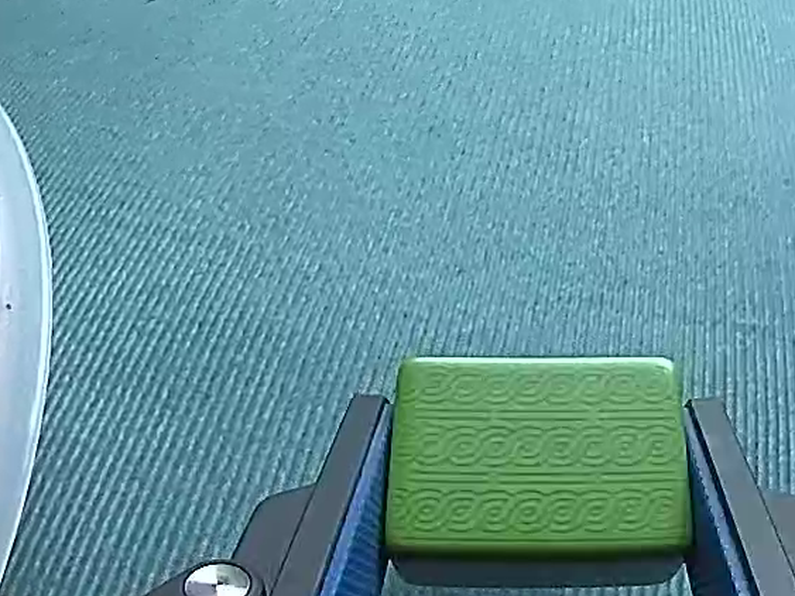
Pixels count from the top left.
<question>depth from camera for the green block @ 509,455
Report lengths in inches.</question>
<answer>4.2</answer>
<question>Length of the green block @ 509,455 (longest side), in inches?</question>
<answer>1.5</answer>
